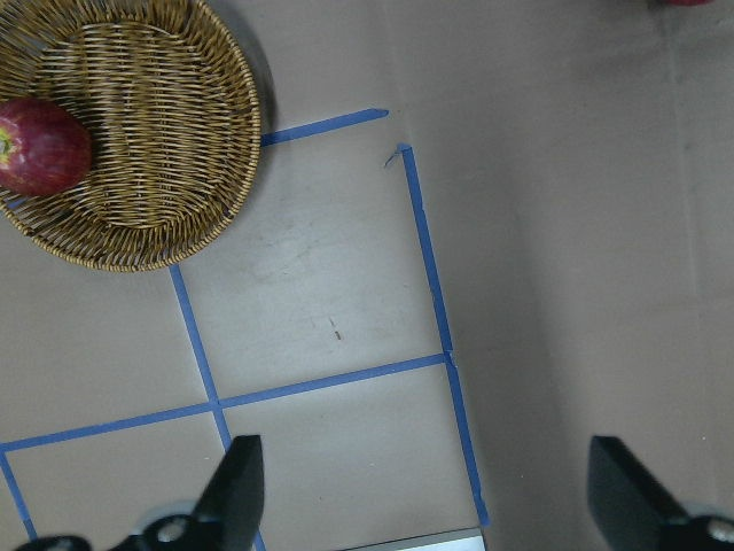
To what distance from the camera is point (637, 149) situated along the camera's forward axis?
475 millimetres

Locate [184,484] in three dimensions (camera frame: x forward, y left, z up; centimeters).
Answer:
(54.9, 19.5, -21.8)

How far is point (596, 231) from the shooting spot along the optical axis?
1.607 ft

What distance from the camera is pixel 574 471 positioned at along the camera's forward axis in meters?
0.54

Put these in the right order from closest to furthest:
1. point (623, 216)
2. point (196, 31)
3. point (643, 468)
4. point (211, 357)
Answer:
point (643, 468) → point (196, 31) → point (623, 216) → point (211, 357)

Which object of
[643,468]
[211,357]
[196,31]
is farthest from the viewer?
[211,357]

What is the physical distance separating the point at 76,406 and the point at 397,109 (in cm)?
43.1

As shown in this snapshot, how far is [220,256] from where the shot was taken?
0.50 meters

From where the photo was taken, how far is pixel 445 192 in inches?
19.15

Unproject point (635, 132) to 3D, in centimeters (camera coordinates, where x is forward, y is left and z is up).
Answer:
(47.3, -23.5, 12.7)

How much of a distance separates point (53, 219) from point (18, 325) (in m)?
0.12

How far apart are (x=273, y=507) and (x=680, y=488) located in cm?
41.8

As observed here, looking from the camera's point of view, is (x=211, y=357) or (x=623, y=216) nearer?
(x=623, y=216)

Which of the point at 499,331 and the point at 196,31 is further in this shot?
the point at 499,331

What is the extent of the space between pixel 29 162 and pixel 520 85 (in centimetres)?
41.0

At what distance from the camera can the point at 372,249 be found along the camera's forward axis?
19.60 inches

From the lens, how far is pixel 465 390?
20.59 inches

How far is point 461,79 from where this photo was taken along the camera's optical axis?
467 mm

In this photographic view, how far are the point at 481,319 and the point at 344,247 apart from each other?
148 mm

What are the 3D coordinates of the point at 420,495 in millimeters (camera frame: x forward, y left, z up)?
(546, -49, -227)

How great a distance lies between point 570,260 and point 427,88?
0.673 feet

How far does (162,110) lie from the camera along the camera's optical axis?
1.547 ft

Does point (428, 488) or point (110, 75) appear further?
point (428, 488)
